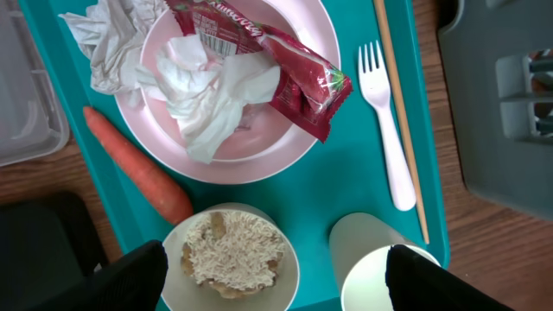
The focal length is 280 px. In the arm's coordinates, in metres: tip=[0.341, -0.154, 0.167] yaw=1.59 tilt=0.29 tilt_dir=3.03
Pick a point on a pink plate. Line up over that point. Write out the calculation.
Pink plate: pixel (262, 150)
Where the gripper would land: (269, 165)
Error right in the picture ≈ -0.007 m
Error up in the picture ≈ 0.017 m
Picture right, in the arm's axes = (cos(yaw), sin(yaw)) = (cos(1.59), sin(1.59)) = (-0.019, 1.000)
Picture up, in the arm's axes = (-sin(yaw), cos(yaw)) = (-1.000, -0.019)
Move = error right * picture right + error up * picture up = -0.007 * (-0.019, 1.000) + 0.017 * (-1.000, -0.019) = (-0.017, -0.007) m
Target = tip + move = (0.341, -0.154) + (-0.017, -0.007) = (0.324, -0.161) m
Distance to move = sqrt((-0.017)^2 + (-0.007)^2) = 0.018 m
Already lined up (within 0.02 m)? 0.018 < 0.02, so yes
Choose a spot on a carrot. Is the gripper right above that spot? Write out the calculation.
Carrot: pixel (162, 191)
Where the gripper would land: (269, 165)
Error right in the picture ≈ -0.092 m
Error up in the picture ≈ -0.022 m
Picture right, in the arm's axes = (cos(yaw), sin(yaw)) = (cos(1.59), sin(1.59)) = (-0.019, 1.000)
Picture up, in the arm's axes = (-sin(yaw), cos(yaw)) = (-1.000, -0.019)
Move = error right * picture right + error up * picture up = -0.092 * (-0.019, 1.000) + (-0.022) * (-1.000, -0.019) = (0.024, -0.092) m
Target = tip + move = (0.341, -0.154) + (0.024, -0.092) = (0.365, -0.246) m
Distance to move = sqrt(0.024^2 + (-0.092)^2) = 0.095 m
Lined up (within 0.02 m)? 0.095 >= 0.02, so no
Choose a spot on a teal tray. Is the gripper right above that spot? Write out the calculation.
Teal tray: pixel (333, 186)
Where the gripper would land: (269, 165)
Error right in the picture ≈ 0.061 m
Error up in the picture ≈ -0.025 m
Picture right, in the arm's axes = (cos(yaw), sin(yaw)) = (cos(1.59), sin(1.59)) = (-0.019, 1.000)
Picture up, in the arm's axes = (-sin(yaw), cos(yaw)) = (-1.000, -0.019)
Move = error right * picture right + error up * picture up = 0.061 * (-0.019, 1.000) + (-0.025) * (-1.000, -0.019) = (0.024, 0.061) m
Target = tip + move = (0.341, -0.154) + (0.024, 0.061) = (0.365, -0.093) m
Distance to move = sqrt(0.024^2 + 0.061^2) = 0.066 m
Lined up (within 0.02 m)? 0.066 >= 0.02, so no
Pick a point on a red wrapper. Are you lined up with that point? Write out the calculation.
Red wrapper: pixel (314, 90)
Where the gripper would land: (269, 165)
Error right in the picture ≈ 0.026 m
Error up in the picture ≈ 0.060 m
Picture right, in the arm's axes = (cos(yaw), sin(yaw)) = (cos(1.59), sin(1.59)) = (-0.019, 1.000)
Picture up, in the arm's axes = (-sin(yaw), cos(yaw)) = (-1.000, -0.019)
Move = error right * picture right + error up * picture up = 0.026 * (-0.019, 1.000) + 0.060 * (-1.000, -0.019) = (-0.060, 0.025) m
Target = tip + move = (0.341, -0.154) + (-0.060, 0.025) = (0.281, -0.129) m
Distance to move = sqrt((-0.060)^2 + 0.025^2) = 0.065 m
Lined up (within 0.02 m)? 0.065 >= 0.02, so no
